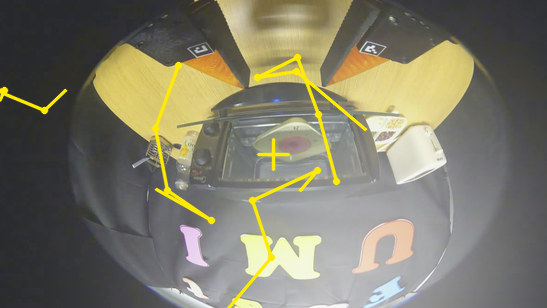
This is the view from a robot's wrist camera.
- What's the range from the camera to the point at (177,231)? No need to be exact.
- Looks like 56 centimetres.
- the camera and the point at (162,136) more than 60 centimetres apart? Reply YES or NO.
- NO
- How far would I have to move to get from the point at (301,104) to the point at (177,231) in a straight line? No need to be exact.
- Best guess: 85 centimetres.
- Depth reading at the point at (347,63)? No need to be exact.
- Somewhere near 8 centimetres.
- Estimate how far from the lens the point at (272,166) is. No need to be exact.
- 45 centimetres from the camera.
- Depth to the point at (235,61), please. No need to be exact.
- Maybe 10 centimetres.
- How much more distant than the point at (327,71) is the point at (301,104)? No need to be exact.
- 16 centimetres, approximately.
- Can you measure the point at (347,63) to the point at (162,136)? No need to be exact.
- I get 54 centimetres.
